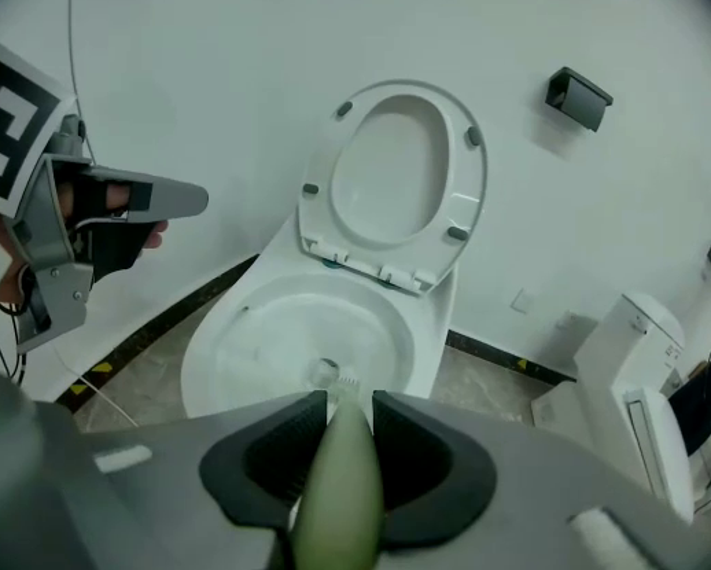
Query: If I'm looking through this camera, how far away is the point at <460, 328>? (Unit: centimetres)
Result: It's 83.6 cm away.
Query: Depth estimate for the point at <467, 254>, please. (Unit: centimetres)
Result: 69.3 cm.
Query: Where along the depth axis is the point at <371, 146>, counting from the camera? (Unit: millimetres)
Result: I'd say 379 mm.
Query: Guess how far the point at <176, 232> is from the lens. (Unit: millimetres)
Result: 585 mm from the camera.
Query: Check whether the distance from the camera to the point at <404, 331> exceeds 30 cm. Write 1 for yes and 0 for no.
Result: 1
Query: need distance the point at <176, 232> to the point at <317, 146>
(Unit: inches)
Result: Close to 23.6 in.
